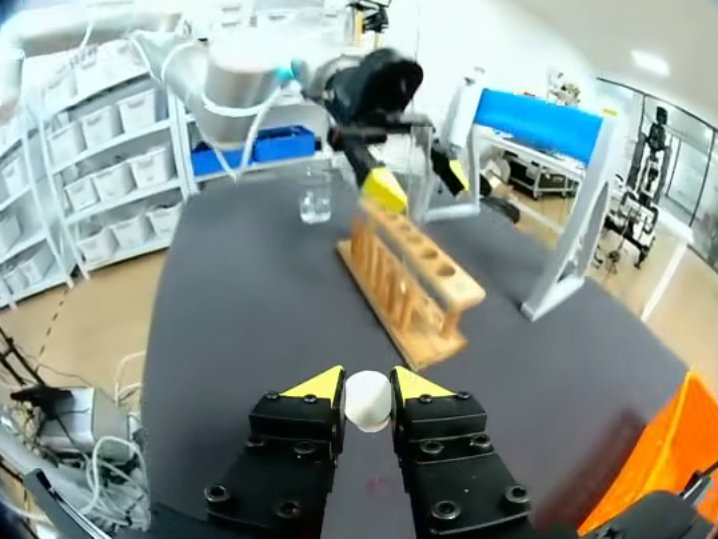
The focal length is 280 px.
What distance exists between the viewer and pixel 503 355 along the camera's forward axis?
0.28 metres

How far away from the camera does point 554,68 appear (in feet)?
8.57

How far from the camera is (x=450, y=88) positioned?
243.7cm

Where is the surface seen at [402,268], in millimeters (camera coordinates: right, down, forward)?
(46, -1, 295)

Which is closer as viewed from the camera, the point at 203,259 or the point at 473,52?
the point at 203,259

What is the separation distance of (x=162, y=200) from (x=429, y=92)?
2669 mm

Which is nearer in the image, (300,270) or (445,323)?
(445,323)

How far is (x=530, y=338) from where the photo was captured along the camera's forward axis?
29.5cm

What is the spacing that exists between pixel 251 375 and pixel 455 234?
0.41 meters

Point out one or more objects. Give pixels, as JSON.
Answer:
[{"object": "white stopper", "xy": [369, 403]}]

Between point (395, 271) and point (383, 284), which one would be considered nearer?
point (395, 271)

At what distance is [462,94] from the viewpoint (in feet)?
1.20

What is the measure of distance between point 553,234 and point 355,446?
2.70 metres

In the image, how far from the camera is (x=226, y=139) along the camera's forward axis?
346mm

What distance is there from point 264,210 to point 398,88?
1.364 feet

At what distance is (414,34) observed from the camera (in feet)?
6.39

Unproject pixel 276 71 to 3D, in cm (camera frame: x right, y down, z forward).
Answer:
(-11.0, -25.7, 28.9)

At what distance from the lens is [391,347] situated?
0.30 metres
